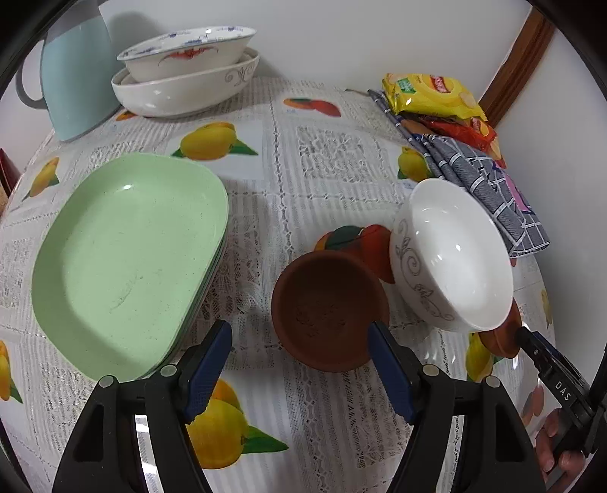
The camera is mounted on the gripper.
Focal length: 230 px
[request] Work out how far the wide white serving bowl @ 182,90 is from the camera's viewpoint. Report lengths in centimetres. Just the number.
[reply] 16.1
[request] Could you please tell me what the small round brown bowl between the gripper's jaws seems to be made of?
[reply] Clay or terracotta
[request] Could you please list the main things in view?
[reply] Green tray, brown bowls, white bowls, blue jug, snack packets, folded cloth, tablecloth, gripper
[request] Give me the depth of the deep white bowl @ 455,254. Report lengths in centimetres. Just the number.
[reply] 18.2
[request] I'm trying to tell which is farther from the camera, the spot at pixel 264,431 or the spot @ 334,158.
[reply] spot @ 334,158
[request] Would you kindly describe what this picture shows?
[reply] A gripper reaches toward a small brown bowl on a table covered with a fruit-patterned cloth, with a green tray, white bowls, a jug and snack packets around it.
